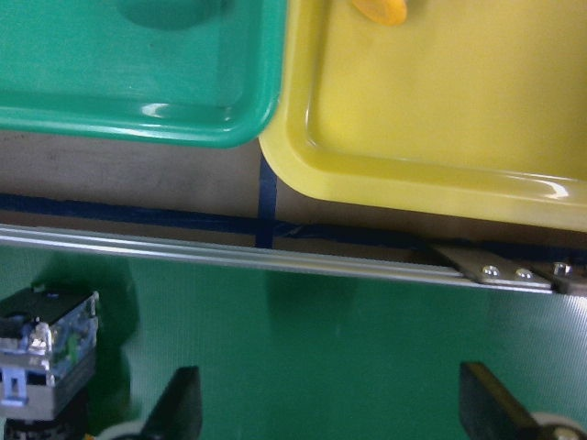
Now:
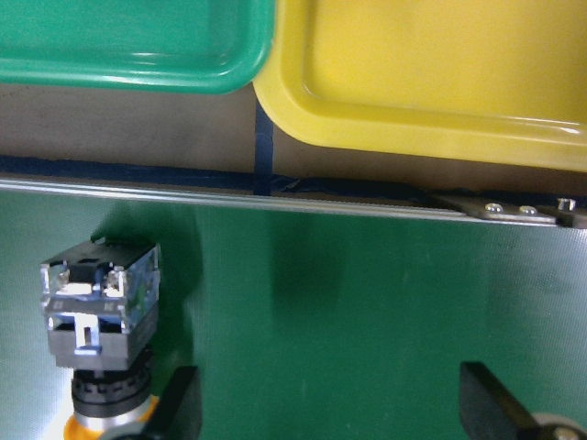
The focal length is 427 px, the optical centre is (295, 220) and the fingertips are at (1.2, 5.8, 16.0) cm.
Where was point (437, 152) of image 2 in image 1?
[438, 209]
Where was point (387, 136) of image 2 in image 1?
[389, 192]
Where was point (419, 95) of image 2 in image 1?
[422, 149]
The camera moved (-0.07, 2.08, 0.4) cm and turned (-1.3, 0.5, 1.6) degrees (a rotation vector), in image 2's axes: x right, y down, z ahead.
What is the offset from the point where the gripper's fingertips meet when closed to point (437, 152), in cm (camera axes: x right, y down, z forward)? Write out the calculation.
Same point in image 1: (438, 209)
Lens distortion: small
With the camera's turn undone = (438, 209) rotated by (1.3, -0.5, -1.6) degrees = (434, 195)
Shift in y = 195 − 152 = 43 px
Pixels from centre = 195 − 220 = -25 px
Depth = (focal length × move down − pixels from centre × move ahead) ÷ shift = (427 × 2.08 − (-25) × 0.4) ÷ 43 = (888.16 − (-10)) ÷ 43 = 898.16 ÷ 43 = 20.9 cm
Right of the camera = (x − centre x) × depth ÷ focal length = (437 − 295) × 20.9 ÷ 427 = 7.0 cm
Down from the camera = (y − centre y) × depth ÷ focal length = (152 − 220) × 20.9 ÷ 427 = -3.3 cm
Offset = (right, down, depth) − fingertips = (7.0, -3.3, 20.9) − (1.2, 5.8, 16.0) = (5.8, -9.1, 4.9) cm
Is that point where the fingertips would close? no
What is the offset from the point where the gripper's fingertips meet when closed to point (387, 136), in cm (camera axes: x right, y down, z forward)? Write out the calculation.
Same point in image 1: (389, 192)
Lens distortion: small
With the camera's turn undone = (389, 192) rotated by (1.3, -0.5, -1.6) degrees = (384, 180)
Shift in y = 180 − 136 = 44 px
Pixels from centre = 180 − 220 = -40 px
Depth = (focal length × move down − pixels from centre × move ahead) ÷ shift = (427 × 2.08 − (-40) × 0.4) ÷ 44 = (888.16 − (-16)) ÷ 44 = 904.16 ÷ 44 = 20.5 cm
Right of the camera = (x − centre x) × depth ÷ focal length = (387 − 295) × 20.5 ÷ 427 = 4.4 cm
Down from the camera = (y − centre y) × depth ÷ focal length = (136 − 220) × 20.5 ÷ 427 = -4.0 cm
Offset = (right, down, depth) − fingertips = (4.4, -4.0, 20.5) − (1.2, 5.8, 16.0) = (3.2, -9.8, 4.5) cm
Is that point where the fingertips would close? no
